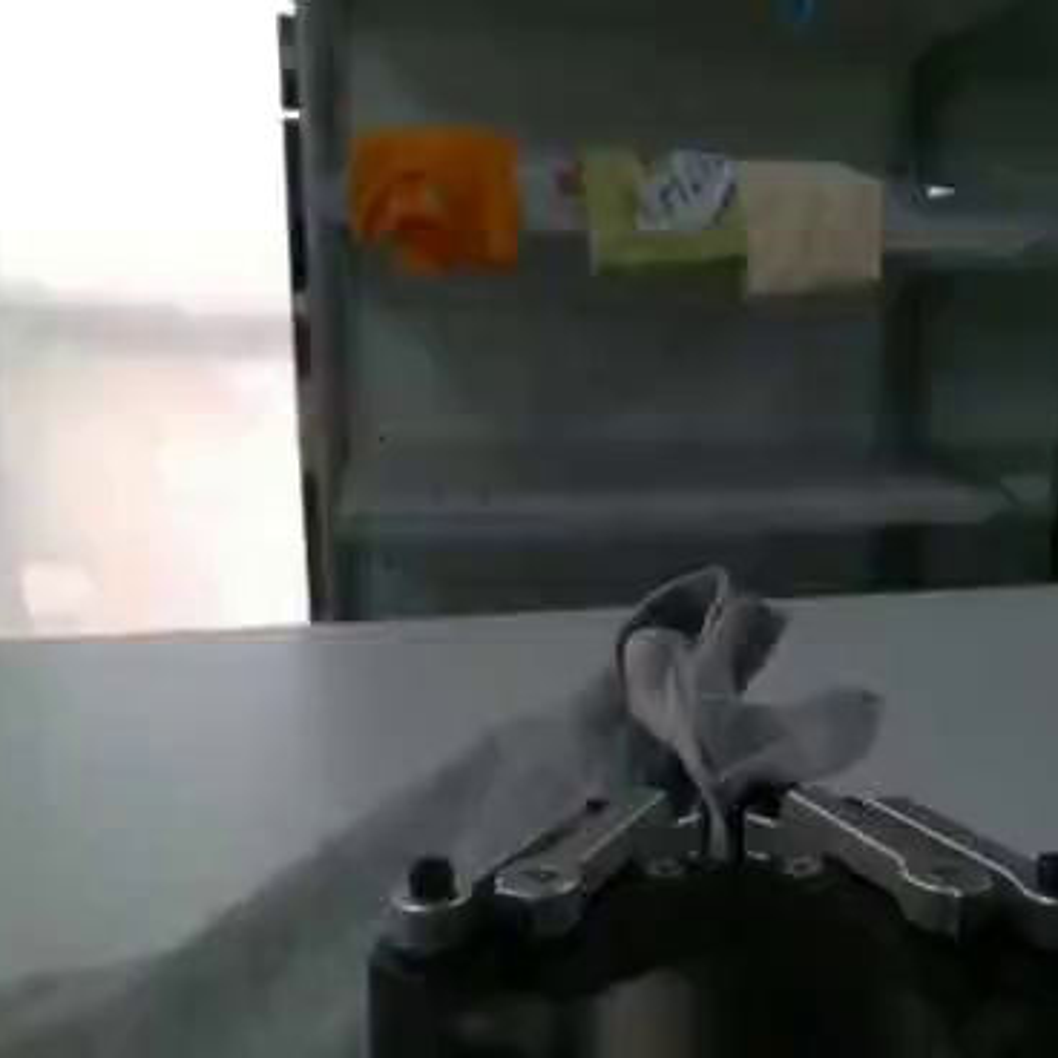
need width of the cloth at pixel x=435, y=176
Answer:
18.0 centimeters
